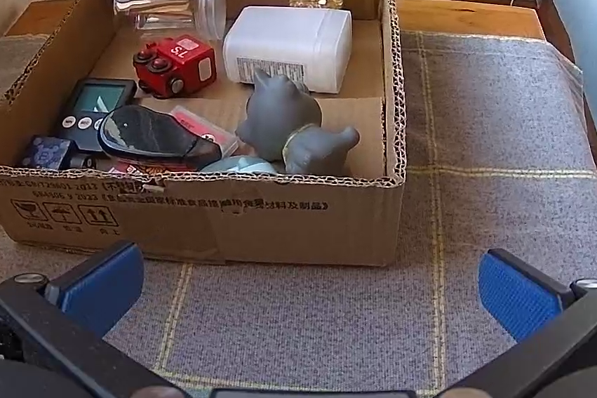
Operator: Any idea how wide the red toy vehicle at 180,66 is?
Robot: The estimated width of the red toy vehicle at 180,66 is 60 mm.
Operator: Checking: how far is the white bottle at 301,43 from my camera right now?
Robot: The distance from the camera to the white bottle at 301,43 comes out to 356 mm.
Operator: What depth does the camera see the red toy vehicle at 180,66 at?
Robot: The photo places the red toy vehicle at 180,66 at a depth of 368 mm.
